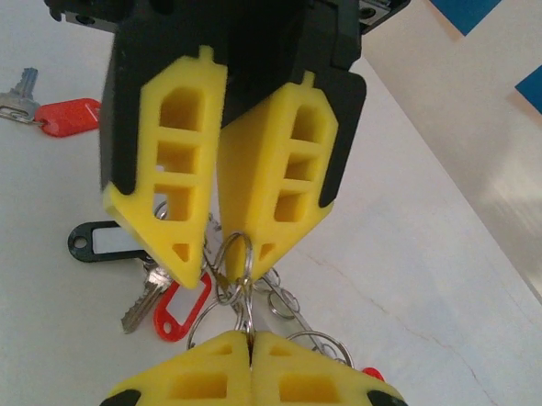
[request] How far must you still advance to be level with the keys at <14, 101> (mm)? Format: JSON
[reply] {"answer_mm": 151}
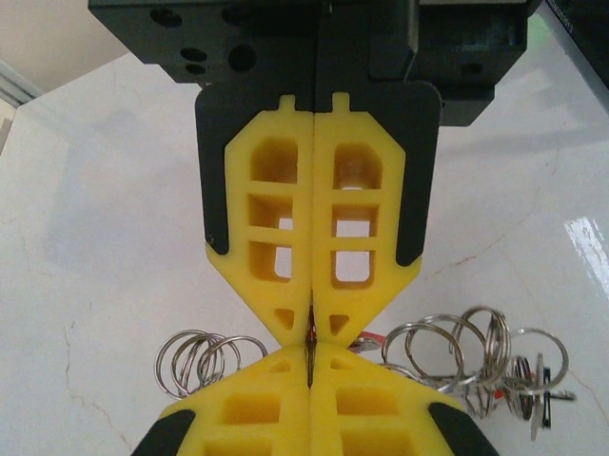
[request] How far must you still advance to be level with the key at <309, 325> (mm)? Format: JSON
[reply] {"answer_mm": 7}
